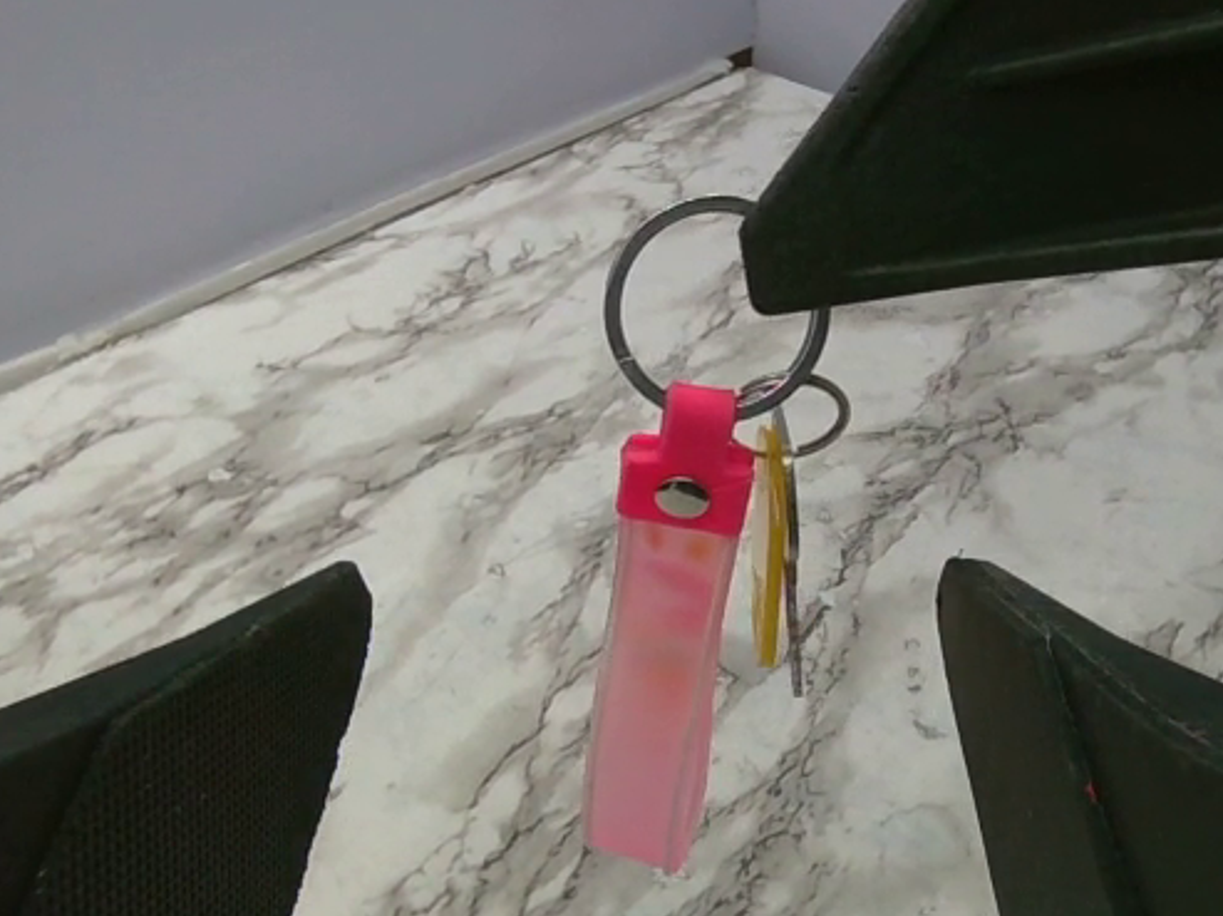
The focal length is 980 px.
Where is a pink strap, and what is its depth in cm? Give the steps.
Pixel: (673, 559)
Edge pixels: (611, 620), (719, 633)
Size in the image = sqrt((719 - 611)^2 + (633 - 620)^2) = 109 px
Actual size: about 1.7 cm
Depth = focal length * actual size / size in the image = 980 * 1.7 / 109 = 15.3 cm
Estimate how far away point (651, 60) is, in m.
0.758
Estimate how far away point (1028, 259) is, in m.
0.116
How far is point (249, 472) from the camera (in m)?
0.444
